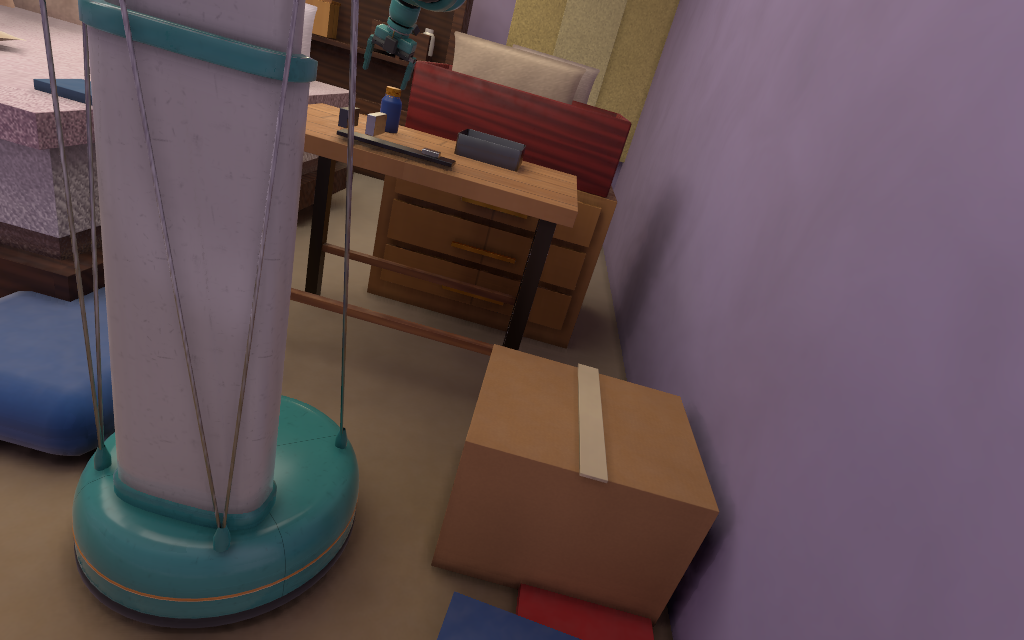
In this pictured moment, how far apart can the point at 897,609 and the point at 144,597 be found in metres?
1.18

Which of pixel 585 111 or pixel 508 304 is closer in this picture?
pixel 585 111

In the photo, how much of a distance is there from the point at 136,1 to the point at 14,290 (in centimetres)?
132.0

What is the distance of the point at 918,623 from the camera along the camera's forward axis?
655 millimetres

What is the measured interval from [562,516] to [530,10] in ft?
12.85

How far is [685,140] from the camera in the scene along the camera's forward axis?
2.52 meters

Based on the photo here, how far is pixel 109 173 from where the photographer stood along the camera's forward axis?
0.74m

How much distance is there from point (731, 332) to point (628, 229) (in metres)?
2.01

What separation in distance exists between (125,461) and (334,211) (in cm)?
257.6

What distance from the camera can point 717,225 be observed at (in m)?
1.76

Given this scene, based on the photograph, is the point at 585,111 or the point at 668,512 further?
the point at 585,111

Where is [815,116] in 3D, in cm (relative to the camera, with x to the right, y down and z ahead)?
(72.8, -48.8, 129.2)

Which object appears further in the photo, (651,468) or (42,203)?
(42,203)

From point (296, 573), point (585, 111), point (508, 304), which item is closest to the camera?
point (296, 573)

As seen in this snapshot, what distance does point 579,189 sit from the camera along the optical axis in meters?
2.18

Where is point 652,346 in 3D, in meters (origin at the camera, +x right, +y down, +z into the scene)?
(0.550, 0.104, 2.107)

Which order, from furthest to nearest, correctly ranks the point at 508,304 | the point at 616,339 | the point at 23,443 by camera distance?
1. the point at 616,339
2. the point at 508,304
3. the point at 23,443

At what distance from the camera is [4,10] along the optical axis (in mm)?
2556

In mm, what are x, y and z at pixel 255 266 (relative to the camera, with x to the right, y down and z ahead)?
(-374, -78, 785)

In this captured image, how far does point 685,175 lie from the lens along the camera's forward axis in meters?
2.34

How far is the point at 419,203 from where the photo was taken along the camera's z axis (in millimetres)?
2263

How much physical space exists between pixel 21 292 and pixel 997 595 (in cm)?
214.8

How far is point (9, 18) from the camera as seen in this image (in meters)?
2.39
